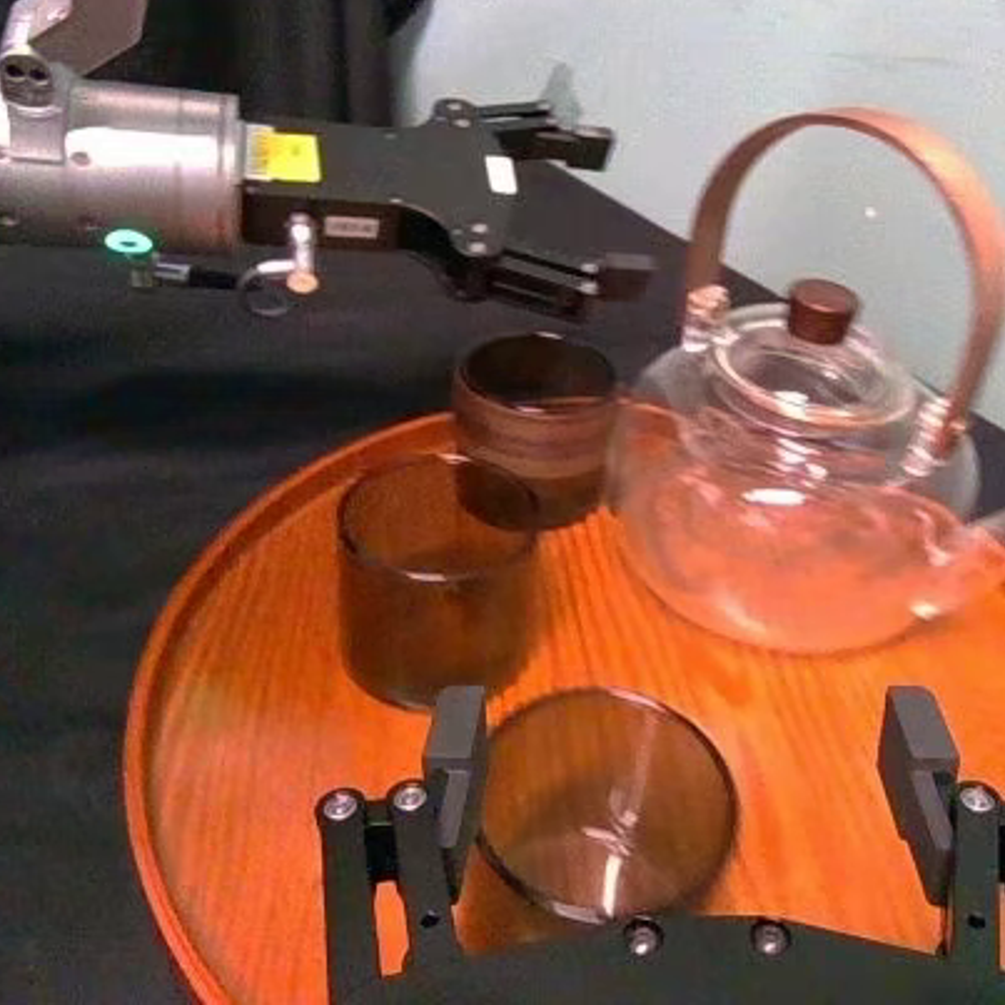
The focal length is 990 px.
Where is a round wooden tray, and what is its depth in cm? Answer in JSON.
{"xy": [250, 724], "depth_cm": 31.0}
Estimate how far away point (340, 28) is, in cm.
96.8
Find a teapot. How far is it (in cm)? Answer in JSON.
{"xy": [791, 482], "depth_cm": 34.2}
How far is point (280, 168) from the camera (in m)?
0.352
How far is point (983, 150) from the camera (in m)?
0.530
